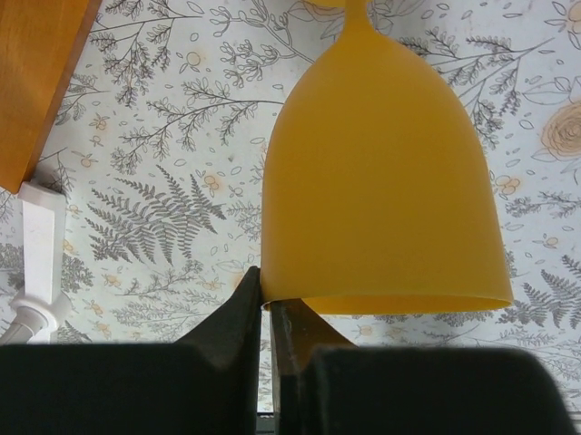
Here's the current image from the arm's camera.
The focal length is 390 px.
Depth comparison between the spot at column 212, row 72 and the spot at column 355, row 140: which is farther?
spot at column 212, row 72

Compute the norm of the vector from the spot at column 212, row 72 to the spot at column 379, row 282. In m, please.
0.215

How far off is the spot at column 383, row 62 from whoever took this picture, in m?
0.117

